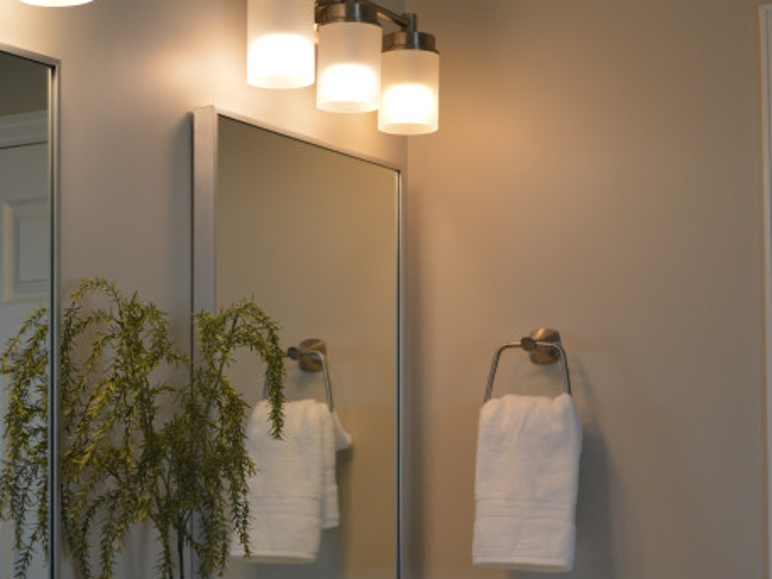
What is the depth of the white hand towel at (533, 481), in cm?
273.2
